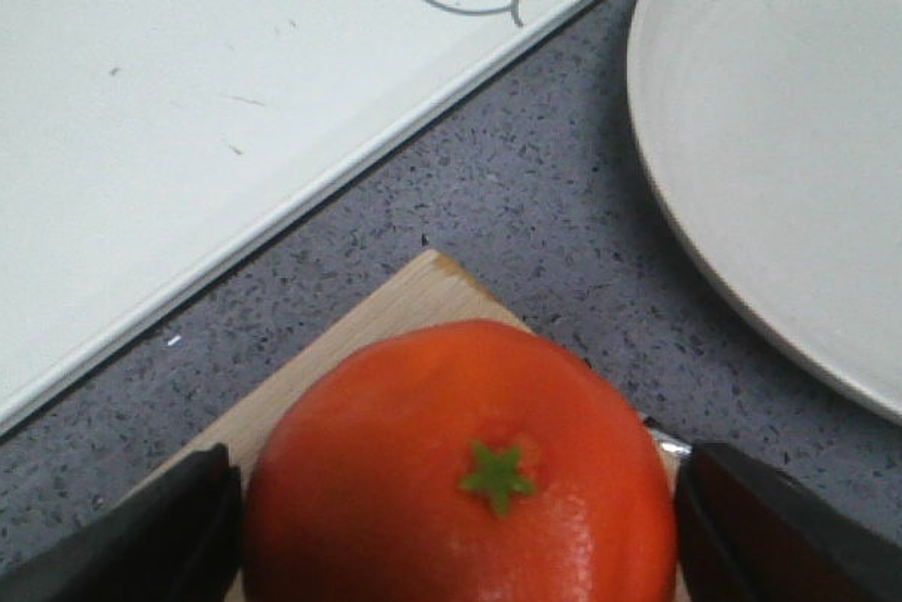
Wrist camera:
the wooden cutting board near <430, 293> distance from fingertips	6.6 cm
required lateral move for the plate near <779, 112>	right
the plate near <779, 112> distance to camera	21.4 cm
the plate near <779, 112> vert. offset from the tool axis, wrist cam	up by 5.5 cm
